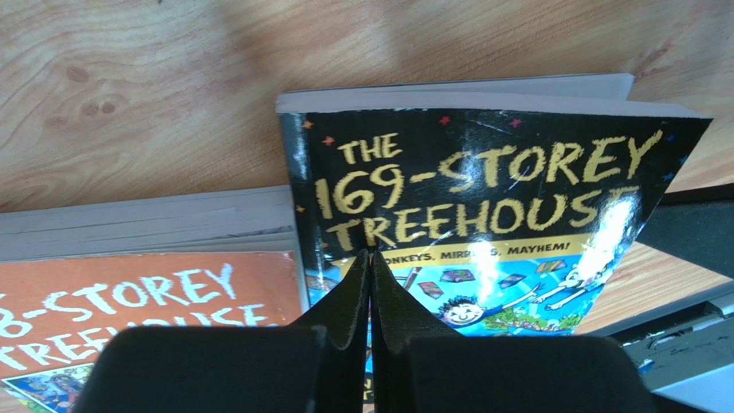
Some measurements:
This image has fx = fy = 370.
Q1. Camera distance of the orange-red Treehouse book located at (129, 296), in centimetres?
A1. 13.0 cm

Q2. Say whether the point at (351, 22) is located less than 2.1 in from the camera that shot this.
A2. no

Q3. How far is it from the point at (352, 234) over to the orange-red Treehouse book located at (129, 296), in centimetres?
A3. 8.1 cm

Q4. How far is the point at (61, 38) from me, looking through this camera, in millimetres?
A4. 102 mm

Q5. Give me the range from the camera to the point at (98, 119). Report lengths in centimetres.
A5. 11.7 cm

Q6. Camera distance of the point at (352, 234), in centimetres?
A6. 13.8 cm

